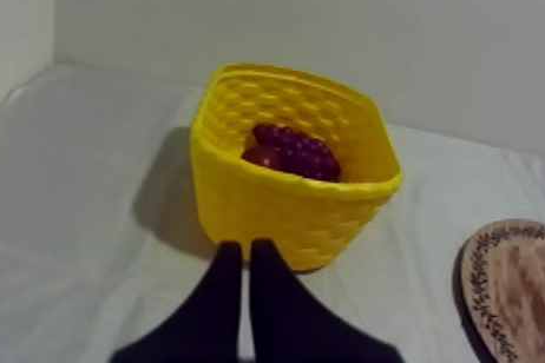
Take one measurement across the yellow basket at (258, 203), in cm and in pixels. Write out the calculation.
Physical size ≈ 16.8 cm
Edges: (191, 134), (386, 199)
Size in the image = √((386 − 191)² + (199 − 134)²) = 206 px
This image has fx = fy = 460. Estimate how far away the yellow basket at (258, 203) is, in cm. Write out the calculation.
Depth = focal length × physical size ÷ size in the image = 460 × 16.8 ÷ 206 = 37.5 cm
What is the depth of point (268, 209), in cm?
35.9
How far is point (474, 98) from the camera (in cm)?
67.3
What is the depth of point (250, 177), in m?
0.347
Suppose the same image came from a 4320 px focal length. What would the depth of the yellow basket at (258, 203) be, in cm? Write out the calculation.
Depth = focal length × physical size ÷ size in the image = 4320 × 16.8 ÷ 206 = 352.3 cm
